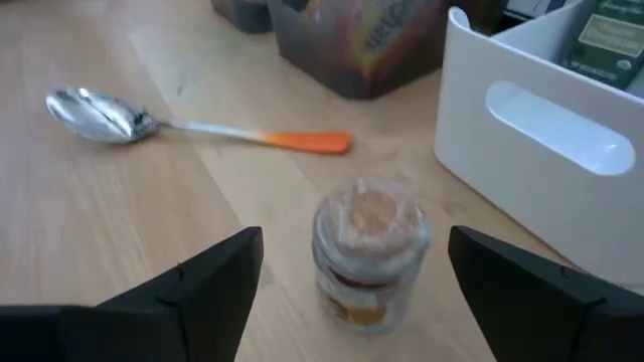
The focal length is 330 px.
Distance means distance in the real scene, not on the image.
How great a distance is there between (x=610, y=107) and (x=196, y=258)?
0.439ft

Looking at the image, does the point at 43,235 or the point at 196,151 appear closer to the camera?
the point at 43,235

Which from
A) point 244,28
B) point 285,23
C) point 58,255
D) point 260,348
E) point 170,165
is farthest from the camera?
point 244,28

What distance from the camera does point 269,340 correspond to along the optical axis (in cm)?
13.0

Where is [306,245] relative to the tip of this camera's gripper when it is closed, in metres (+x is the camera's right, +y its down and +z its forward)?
(-0.019, 0.013, 0.051)

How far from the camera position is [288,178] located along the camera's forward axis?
0.634ft

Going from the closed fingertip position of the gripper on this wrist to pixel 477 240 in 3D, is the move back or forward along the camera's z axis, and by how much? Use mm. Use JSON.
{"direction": "back", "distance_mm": 19}

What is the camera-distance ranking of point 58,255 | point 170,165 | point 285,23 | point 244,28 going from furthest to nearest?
point 244,28 > point 285,23 > point 170,165 > point 58,255

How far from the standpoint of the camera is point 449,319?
13.3cm

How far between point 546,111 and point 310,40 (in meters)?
0.175

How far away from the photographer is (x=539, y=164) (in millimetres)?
135

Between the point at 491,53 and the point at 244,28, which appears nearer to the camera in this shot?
the point at 491,53

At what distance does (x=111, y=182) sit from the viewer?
19.6 cm

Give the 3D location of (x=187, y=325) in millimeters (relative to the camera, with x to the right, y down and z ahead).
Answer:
(-26, 27, 61)

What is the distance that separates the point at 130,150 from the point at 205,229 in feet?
0.309

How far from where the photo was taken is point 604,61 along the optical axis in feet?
0.692

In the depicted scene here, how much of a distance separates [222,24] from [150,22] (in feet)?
0.283

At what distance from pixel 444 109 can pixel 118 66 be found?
0.955 ft

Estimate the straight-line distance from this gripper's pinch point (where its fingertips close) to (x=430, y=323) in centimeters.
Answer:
5.6

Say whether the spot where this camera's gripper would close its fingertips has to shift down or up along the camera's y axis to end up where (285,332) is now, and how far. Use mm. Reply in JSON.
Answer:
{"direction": "down", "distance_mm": 43}

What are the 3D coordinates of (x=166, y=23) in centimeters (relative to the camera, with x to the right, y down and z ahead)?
(-17.6, -17.7, 35.9)

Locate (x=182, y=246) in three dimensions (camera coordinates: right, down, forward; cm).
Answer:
(-7.1, 3.2, 16.2)

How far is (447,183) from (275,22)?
0.192 meters

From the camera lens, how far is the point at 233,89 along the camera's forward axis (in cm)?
26.3

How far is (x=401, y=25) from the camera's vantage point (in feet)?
0.711

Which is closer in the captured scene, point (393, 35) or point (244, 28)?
point (393, 35)

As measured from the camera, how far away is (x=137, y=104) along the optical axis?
0.254 m
